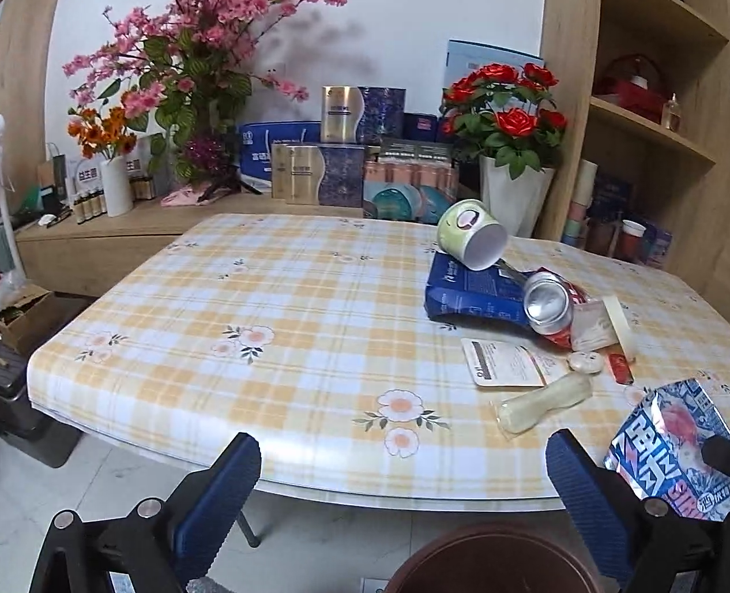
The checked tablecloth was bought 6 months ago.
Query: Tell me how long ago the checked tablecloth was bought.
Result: 6 months ago
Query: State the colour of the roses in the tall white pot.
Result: The roses are red.
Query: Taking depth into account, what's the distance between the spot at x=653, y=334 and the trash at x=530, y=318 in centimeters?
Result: The distance is about 27.1 centimeters.
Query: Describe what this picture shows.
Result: A robot's grippers reach towards a table with a checked floral cloth, where empty packaging and containers lie on the right, with flowers and boxes on a cabinet behind.
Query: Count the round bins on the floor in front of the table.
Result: One bin
